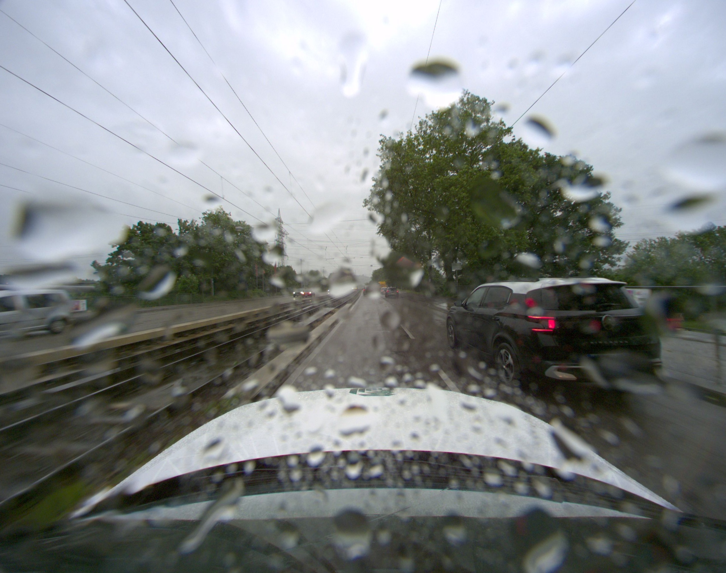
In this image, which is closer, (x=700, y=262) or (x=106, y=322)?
(x=106, y=322)

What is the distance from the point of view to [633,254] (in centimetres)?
4313

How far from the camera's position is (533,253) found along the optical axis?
94.0ft

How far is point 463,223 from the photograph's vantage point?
2554cm

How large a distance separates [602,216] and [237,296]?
4871 centimetres

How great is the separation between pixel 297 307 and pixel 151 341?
14.7m

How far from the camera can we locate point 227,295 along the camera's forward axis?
4255 cm

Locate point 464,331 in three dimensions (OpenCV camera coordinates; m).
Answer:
(2.01, 0.95, 5.67)

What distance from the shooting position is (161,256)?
35.5m

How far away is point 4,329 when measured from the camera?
9421 millimetres

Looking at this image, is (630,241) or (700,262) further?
(700,262)

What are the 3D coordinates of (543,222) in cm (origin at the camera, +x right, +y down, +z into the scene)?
(2352, -831, 3634)

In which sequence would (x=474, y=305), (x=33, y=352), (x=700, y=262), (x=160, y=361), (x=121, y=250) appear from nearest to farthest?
1. (x=474, y=305)
2. (x=160, y=361)
3. (x=33, y=352)
4. (x=121, y=250)
5. (x=700, y=262)

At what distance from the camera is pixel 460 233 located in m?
22.7

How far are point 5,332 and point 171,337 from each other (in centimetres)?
550

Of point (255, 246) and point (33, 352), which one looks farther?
point (255, 246)

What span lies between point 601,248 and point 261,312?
3622 cm

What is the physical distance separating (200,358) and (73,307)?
399 inches

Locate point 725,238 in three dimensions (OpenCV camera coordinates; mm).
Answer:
(53527, -6818, 40686)

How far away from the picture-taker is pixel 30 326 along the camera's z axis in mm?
10144

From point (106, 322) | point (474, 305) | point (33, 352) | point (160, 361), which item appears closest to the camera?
point (474, 305)

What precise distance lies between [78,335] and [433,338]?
13492mm

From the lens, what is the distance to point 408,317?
13.4m
